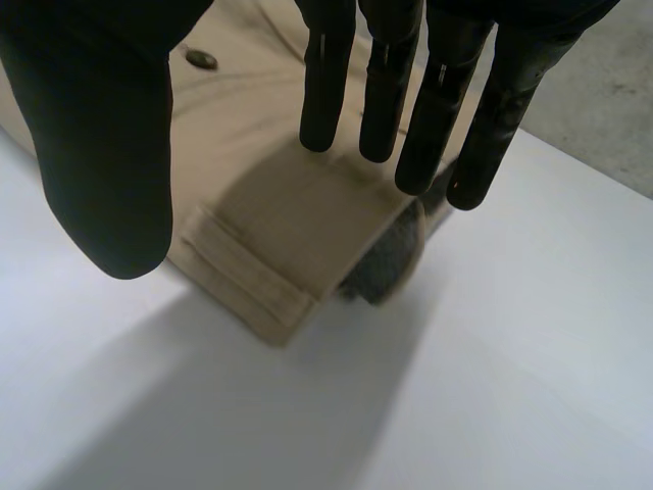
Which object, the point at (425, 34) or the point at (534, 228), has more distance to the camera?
point at (425, 34)
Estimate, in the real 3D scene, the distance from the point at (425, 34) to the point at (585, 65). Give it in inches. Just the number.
9.4
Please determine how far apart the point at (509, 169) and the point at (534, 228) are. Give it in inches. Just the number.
4.2
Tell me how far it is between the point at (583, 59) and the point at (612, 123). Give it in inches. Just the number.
4.0
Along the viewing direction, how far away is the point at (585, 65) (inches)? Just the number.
22.4
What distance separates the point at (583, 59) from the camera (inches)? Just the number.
22.3
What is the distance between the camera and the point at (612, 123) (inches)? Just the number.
22.9
